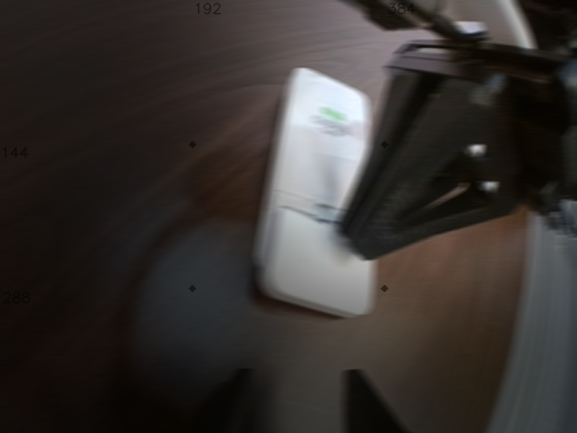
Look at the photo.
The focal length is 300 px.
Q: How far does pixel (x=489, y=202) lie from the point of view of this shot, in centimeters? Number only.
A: 11.0
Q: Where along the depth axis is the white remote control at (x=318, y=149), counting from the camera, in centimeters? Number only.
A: 15.9
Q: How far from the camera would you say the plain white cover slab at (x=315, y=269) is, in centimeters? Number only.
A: 12.4
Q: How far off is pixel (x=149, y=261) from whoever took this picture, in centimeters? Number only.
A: 11.7
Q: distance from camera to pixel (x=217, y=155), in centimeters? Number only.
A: 15.3
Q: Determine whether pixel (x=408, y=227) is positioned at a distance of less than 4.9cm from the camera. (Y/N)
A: N
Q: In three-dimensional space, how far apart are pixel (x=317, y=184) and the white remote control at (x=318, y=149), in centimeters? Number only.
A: 2.3
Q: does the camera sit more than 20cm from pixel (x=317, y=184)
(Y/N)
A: N
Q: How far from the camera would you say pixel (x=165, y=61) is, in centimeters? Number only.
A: 16.7
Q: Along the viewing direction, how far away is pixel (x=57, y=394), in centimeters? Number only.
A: 7.9
